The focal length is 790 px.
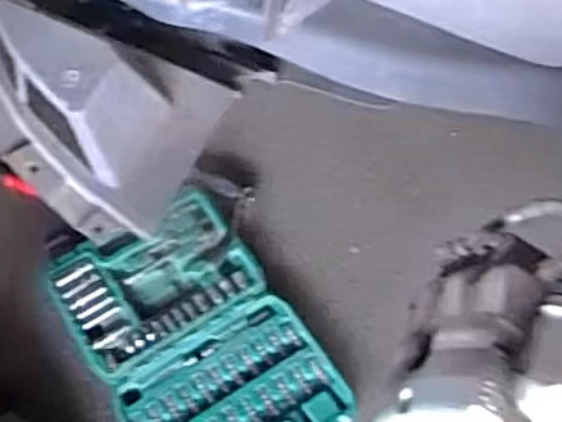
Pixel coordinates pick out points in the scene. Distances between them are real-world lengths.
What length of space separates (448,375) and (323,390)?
1.619 feet

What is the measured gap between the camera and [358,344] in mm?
1056

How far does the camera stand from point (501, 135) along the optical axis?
3.956 feet

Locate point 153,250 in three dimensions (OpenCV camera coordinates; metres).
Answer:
(-0.175, 0.054, 1.075)

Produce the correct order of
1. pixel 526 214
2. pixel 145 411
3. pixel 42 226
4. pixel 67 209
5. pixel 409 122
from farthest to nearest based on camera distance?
pixel 409 122, pixel 42 226, pixel 145 411, pixel 67 209, pixel 526 214

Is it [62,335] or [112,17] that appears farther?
[62,335]

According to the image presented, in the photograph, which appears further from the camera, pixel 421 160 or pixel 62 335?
pixel 421 160

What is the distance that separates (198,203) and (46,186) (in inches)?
14.98

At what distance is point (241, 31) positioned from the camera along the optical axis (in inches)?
31.16

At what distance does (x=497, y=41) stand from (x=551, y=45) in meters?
0.049

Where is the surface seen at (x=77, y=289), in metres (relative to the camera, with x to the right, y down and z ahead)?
(-0.274, 0.105, 1.049)

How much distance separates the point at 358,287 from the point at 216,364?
231mm

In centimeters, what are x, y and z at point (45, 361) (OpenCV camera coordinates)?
(-30.2, 19.3, 100.1)

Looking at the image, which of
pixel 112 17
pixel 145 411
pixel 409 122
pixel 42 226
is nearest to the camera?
pixel 112 17

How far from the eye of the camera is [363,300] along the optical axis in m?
1.095

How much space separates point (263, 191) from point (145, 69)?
0.441 meters

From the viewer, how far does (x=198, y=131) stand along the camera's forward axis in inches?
30.42

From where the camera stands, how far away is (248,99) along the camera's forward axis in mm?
1268

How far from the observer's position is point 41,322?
103.4 cm

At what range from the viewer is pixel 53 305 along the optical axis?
40.90 inches

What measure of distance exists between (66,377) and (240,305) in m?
0.241

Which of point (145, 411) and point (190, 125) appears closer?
point (190, 125)

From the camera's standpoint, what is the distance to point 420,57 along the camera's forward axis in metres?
0.804
